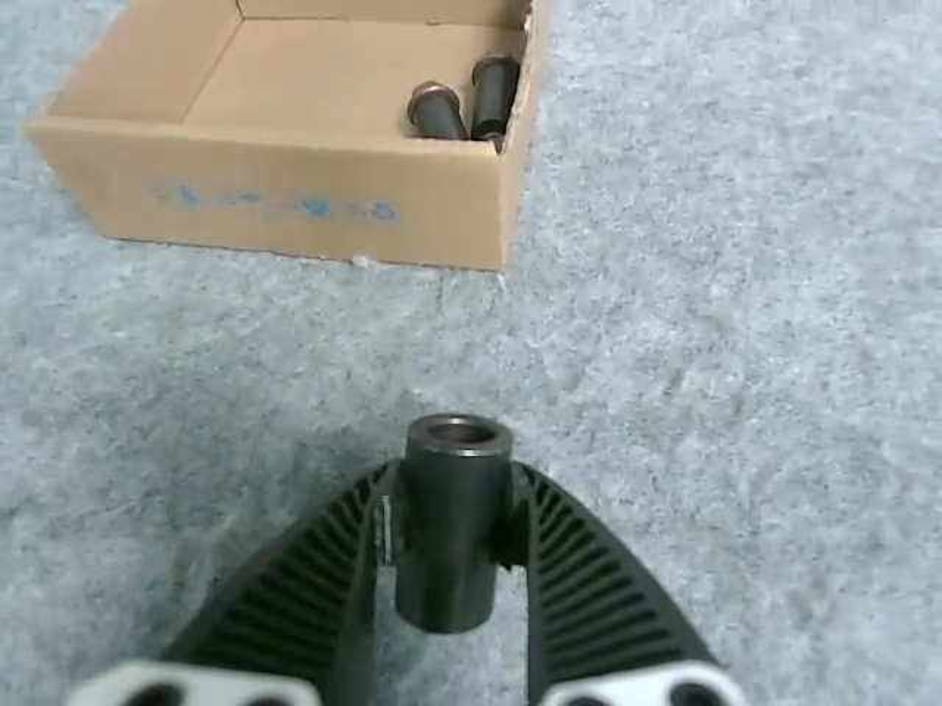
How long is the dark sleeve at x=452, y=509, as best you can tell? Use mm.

Around 41 mm

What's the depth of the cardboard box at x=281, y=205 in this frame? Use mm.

Around 215 mm

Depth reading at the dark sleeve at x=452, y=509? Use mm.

Around 118 mm

